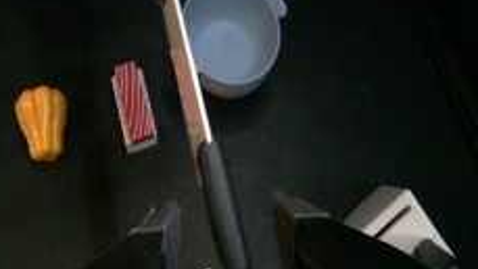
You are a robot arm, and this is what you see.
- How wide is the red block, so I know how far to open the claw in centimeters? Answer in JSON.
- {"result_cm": 4}
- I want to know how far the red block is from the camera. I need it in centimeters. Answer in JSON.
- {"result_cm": 45}
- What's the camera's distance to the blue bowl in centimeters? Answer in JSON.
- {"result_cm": 52}
